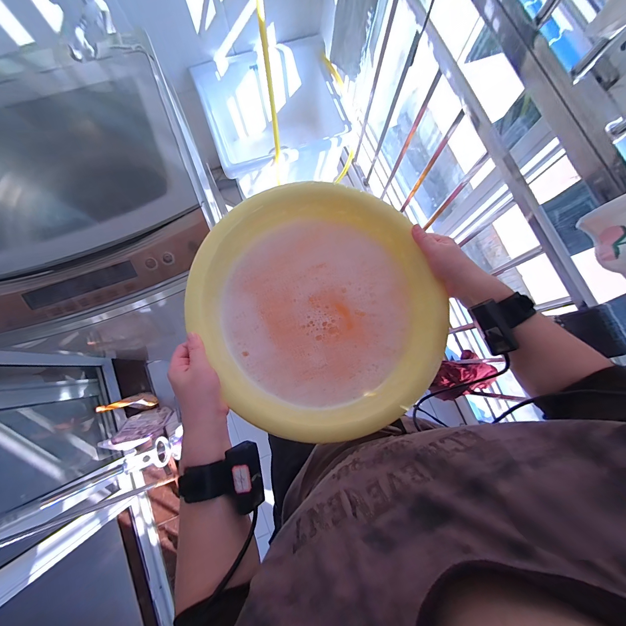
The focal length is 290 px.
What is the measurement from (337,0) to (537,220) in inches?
38.28

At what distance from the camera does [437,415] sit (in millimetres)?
1342

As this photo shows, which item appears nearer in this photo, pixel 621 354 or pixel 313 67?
pixel 621 354

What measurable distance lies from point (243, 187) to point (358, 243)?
0.927 metres

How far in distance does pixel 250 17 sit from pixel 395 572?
142.4 centimetres

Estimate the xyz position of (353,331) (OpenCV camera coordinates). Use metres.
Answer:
(0.068, 0.030, 0.479)

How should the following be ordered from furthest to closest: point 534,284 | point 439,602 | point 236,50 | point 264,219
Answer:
point 534,284 → point 236,50 → point 264,219 → point 439,602

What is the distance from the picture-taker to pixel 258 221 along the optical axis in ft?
1.548

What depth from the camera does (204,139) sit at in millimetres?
1187

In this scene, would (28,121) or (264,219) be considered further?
(28,121)

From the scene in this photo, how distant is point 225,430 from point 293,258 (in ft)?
0.936

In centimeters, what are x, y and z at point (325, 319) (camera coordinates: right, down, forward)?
(2.0, 1.1, 48.2)

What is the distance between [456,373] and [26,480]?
178.7 centimetres

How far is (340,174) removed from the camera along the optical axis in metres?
1.449

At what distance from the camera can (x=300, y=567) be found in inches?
8.31

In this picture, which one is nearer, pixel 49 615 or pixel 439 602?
pixel 439 602

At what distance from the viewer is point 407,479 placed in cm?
23.8

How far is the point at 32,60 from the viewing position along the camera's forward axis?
56.4cm

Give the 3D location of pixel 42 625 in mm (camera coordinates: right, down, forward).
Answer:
(-1017, 1173, 1079)

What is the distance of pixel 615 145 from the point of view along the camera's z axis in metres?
0.456

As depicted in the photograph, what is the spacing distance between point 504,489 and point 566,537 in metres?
0.036

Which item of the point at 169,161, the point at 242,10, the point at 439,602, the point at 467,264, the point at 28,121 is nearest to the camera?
the point at 439,602

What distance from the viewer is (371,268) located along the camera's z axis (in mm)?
478
